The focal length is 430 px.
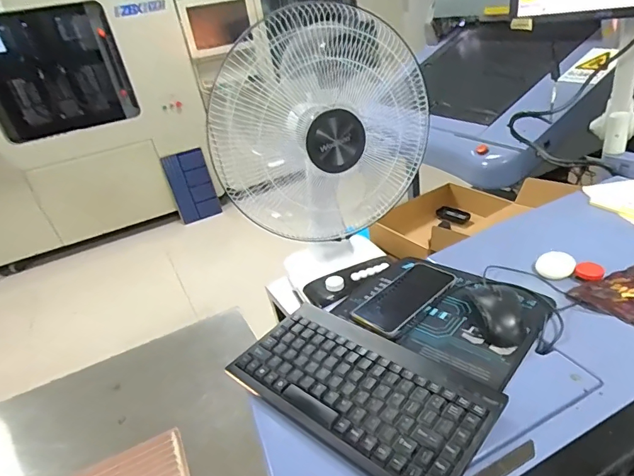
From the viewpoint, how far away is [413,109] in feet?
3.149

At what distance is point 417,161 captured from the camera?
104.5cm

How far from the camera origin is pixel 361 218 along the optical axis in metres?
1.095

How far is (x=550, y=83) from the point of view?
170.7cm

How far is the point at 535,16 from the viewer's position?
890 millimetres

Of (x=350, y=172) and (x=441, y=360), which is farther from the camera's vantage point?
(x=350, y=172)

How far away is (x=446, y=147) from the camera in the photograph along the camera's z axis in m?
1.648

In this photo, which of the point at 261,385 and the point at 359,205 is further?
the point at 359,205

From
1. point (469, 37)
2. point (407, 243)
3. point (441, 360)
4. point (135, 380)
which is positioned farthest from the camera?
point (469, 37)

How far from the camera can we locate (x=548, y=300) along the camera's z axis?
56.5cm

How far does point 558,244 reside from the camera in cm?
70.6

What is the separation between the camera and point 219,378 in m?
0.855

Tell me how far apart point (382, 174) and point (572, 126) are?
944mm

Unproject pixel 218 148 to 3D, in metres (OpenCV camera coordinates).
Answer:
(-0.197, -0.181, 0.898)

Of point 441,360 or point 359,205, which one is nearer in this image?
point 441,360

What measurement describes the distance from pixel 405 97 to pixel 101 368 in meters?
0.923

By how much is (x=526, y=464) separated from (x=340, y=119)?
0.715 m

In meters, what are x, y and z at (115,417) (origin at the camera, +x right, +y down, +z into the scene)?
(-0.443, 0.398, 0.947)

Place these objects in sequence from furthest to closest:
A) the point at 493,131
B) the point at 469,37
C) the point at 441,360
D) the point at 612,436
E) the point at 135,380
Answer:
the point at 469,37, the point at 493,131, the point at 135,380, the point at 441,360, the point at 612,436

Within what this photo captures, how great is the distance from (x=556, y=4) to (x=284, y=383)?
89.0 centimetres

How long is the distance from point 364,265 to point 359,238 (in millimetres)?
224

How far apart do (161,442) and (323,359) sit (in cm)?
47.3

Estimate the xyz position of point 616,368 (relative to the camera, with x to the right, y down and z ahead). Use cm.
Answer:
(33.7, 14.6, 45.4)
